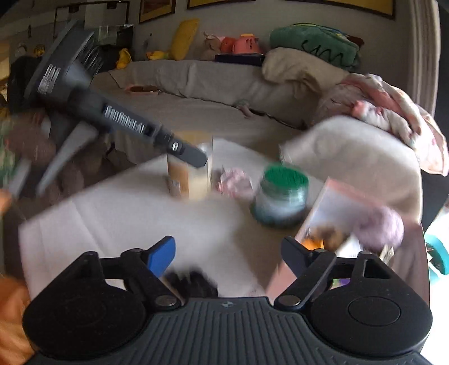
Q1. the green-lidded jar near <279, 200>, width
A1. Somewhere near 6.9 cm.

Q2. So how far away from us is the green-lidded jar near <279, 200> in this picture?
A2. The camera is 26.8 cm from the green-lidded jar near <279, 200>.

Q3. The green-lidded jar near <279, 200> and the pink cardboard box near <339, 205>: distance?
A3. Around 13.2 cm, point to point.

